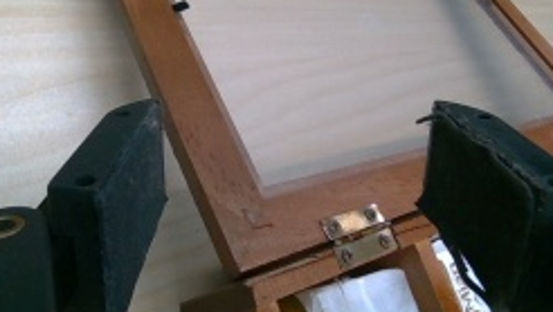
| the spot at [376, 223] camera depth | 15.8cm |
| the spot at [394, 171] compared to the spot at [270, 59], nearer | The spot at [394, 171] |
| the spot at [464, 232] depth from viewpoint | 9.0cm |
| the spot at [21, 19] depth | 17.3cm |
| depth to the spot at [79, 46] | 18.1cm |
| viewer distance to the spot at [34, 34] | 17.4cm |
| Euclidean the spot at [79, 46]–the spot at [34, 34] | 1.6cm |
